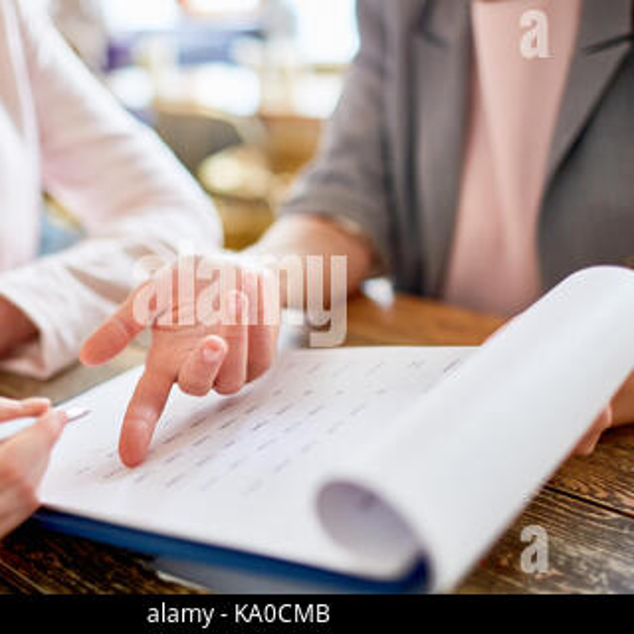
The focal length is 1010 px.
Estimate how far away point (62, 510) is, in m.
0.545
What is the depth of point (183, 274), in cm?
70.3
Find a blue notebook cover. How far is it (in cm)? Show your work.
Position in the image: (230, 557)
Edges: (32, 518), (424, 589)
Span in pixels = sqrt((424 - 32)**2 + (589 - 518)**2) = 398 px
Actual span ~ 19.7 cm
Depth = focal length * actual span / span in pixels = 1010 * 19.7 / 398 = 50.0 cm
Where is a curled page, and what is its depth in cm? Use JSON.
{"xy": [494, 426], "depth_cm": 46.5}
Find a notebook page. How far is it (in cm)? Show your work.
Position in the image: (248, 454)
Edges: (42, 498), (462, 359)
Span in pixels = sqrt((462 - 42)**2 + (498 - 359)**2) = 442 px
Actual span ~ 25.4 cm
Depth = focal length * actual span / span in pixels = 1010 * 25.4 / 442 = 58.0 cm
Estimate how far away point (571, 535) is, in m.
0.569
